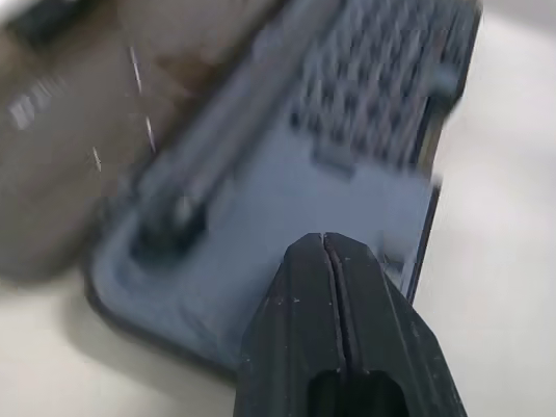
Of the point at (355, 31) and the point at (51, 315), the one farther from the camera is the point at (355, 31).
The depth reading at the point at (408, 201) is 11.7 cm.
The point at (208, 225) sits 10.0 cm from the camera.
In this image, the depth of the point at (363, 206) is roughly 11.4 cm.
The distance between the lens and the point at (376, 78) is 14.2 cm.
